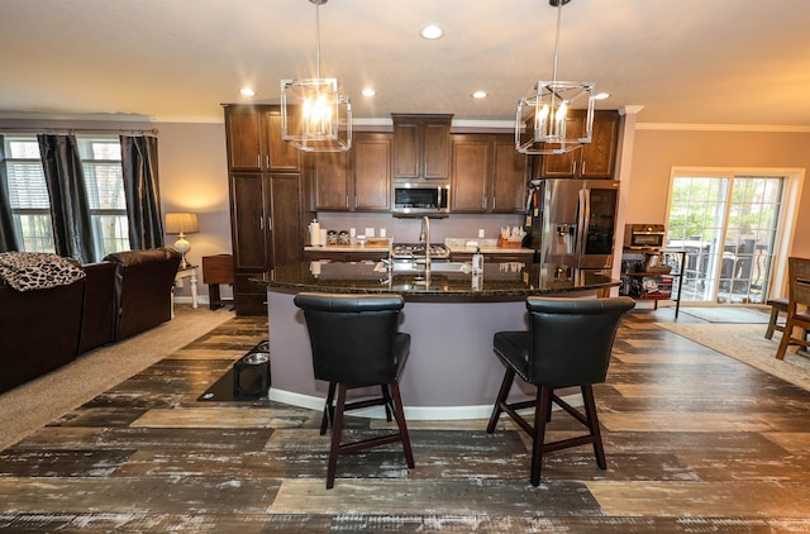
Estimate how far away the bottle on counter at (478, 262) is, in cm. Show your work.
Opposite edges: (478, 247), (477, 274)
Actual size: about 19.3 cm
Apparent size = sqrt((478 - 477)^2 + (274 - 247)^2) = 27 px
Focal length: about 360 px
Depth = focal length * actual size / apparent size = 360 * 19.3 / 27 = 257.3 cm
